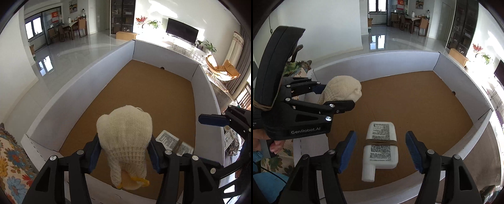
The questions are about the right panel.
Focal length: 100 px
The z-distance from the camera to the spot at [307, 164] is 5.1 centimeters.
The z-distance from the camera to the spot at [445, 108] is 24.1 centimeters.
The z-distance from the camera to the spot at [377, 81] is 29.0 centimeters.
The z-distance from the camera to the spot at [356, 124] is 21.3 centimeters.
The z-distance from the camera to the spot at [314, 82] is 13.4 centimeters.
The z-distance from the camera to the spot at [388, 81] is 29.3 centimeters.
